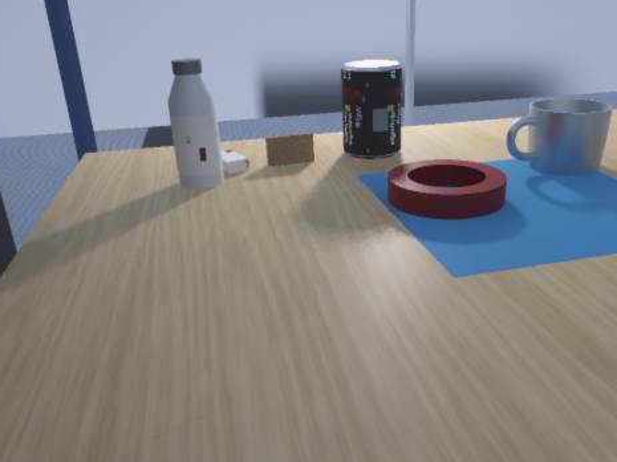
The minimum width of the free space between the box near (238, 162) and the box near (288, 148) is 25 millimeters.
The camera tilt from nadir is 68 deg.
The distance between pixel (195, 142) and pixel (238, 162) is 77 millimeters.
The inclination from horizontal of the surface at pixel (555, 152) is 85 deg.
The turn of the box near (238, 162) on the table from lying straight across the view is 60 deg.
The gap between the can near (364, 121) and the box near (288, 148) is 43 millimeters.
